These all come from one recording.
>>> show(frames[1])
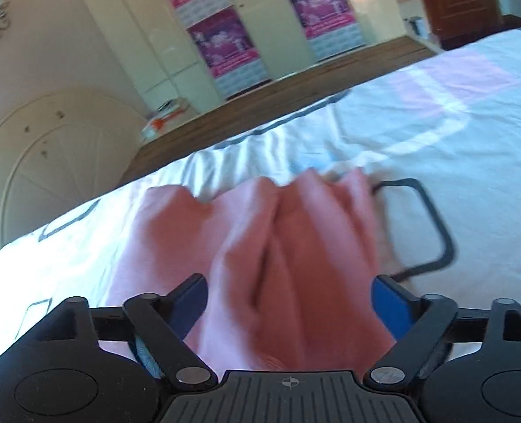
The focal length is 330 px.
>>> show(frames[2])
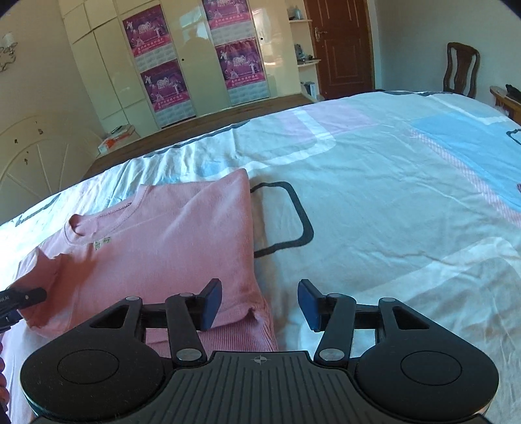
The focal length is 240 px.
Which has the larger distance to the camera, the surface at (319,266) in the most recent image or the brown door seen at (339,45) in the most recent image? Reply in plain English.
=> My answer is the brown door seen at (339,45) in the most recent image.
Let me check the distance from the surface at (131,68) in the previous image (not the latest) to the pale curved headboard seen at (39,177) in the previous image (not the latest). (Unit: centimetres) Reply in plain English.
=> Straight line: 138 cm.
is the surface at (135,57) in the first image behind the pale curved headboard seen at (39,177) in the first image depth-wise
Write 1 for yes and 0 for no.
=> 1
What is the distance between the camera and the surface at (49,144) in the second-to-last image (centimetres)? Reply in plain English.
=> Depth: 145 cm.
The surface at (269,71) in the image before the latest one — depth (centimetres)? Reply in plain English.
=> Maybe 231 cm.
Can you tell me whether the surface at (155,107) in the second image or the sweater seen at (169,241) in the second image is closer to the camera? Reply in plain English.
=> The closer one is the sweater seen at (169,241) in the second image.
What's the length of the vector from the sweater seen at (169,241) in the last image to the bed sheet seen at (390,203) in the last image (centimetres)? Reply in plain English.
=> Close to 25 cm.
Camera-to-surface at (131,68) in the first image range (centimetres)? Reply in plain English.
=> Roughly 232 cm.
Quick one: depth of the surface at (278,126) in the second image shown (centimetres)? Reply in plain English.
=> The surface at (278,126) in the second image shown sits about 42 cm away.
